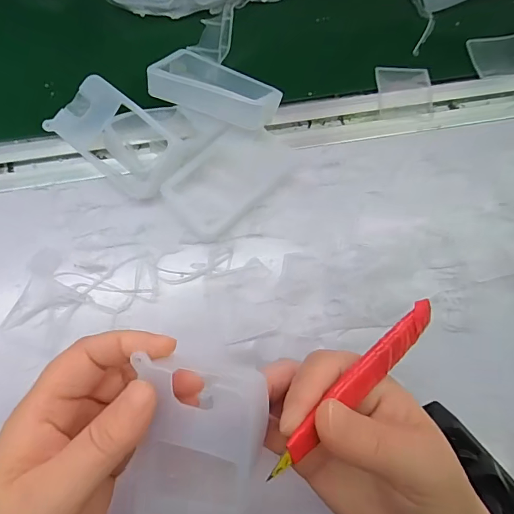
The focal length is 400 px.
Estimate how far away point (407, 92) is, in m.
0.337
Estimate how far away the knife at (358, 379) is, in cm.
17.9
